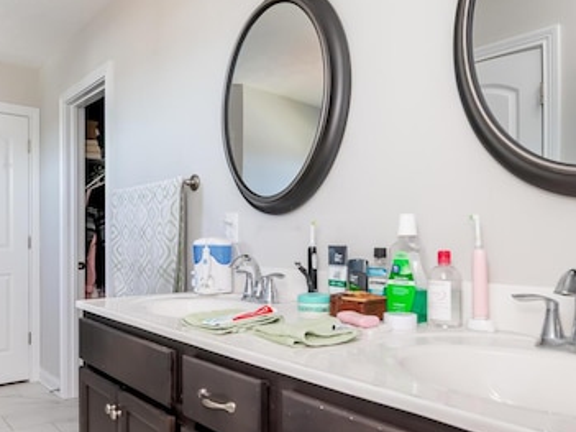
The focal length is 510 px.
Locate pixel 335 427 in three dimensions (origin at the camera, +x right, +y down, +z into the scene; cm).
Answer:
(7, 30, 72)

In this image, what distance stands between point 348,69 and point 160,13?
1311 mm

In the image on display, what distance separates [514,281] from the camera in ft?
3.54

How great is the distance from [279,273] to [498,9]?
2.99 ft

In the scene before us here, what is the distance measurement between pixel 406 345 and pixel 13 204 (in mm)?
3539

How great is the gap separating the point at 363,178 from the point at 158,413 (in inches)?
30.9

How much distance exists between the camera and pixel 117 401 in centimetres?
130

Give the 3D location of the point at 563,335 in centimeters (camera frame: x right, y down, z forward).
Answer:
(49, 22, 94)

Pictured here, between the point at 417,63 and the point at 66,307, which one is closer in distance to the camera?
the point at 417,63

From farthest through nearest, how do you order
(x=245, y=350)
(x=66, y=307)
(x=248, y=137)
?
(x=66, y=307) → (x=248, y=137) → (x=245, y=350)

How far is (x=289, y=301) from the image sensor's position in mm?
1571

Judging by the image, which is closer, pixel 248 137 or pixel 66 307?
pixel 248 137

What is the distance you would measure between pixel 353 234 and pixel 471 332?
1.46 feet

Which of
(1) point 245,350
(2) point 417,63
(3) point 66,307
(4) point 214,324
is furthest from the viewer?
(3) point 66,307

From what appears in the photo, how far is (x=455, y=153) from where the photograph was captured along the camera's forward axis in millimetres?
1189

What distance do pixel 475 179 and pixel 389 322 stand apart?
1.19 feet

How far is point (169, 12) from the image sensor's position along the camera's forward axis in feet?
7.52

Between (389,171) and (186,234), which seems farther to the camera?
(186,234)

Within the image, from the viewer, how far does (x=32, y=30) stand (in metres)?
3.13

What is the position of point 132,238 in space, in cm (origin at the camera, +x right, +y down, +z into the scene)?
(-73, 11, 232)

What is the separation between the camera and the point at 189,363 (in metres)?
1.03

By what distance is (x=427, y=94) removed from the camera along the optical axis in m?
1.25

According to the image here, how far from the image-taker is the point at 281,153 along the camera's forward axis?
64.1 inches
